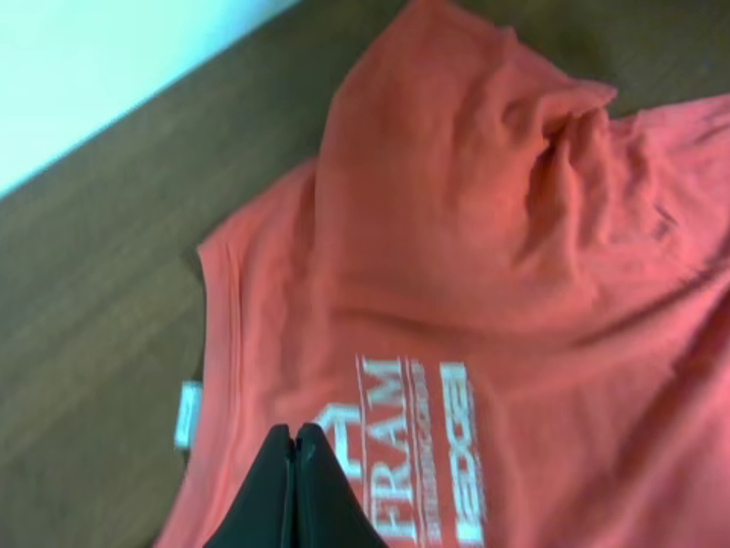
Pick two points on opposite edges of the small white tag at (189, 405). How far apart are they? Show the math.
True size ≈ 3.9 cm
Edges: (182, 450), (193, 381)
Size in pixels = √((193 - 182)² + (450 - 381)²) = 70 px
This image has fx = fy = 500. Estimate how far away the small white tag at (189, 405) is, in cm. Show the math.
Depth = focal length × true size / size in pixels = 500 × 3.9 / 70 = 27.9 cm
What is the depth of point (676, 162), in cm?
38.0
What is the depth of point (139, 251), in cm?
32.6
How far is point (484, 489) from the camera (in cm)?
28.1
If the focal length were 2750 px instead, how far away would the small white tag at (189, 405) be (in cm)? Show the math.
Depth = focal length × true size / size in pixels = 2750 × 3.9 / 70 = 153.2 cm
